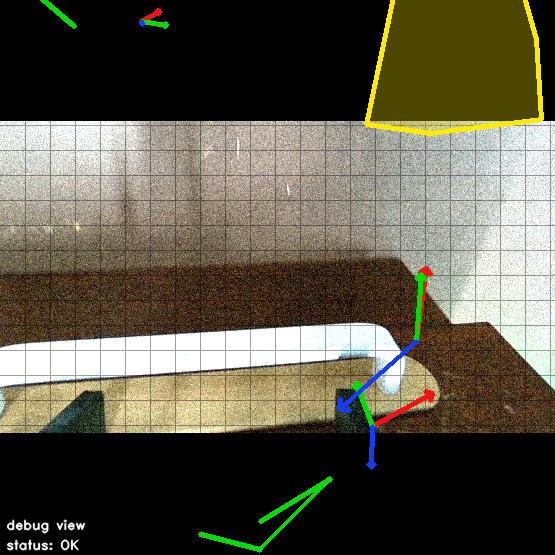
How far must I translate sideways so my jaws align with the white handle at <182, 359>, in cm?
Left: 1.3 cm

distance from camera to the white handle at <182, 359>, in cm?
14.2 cm

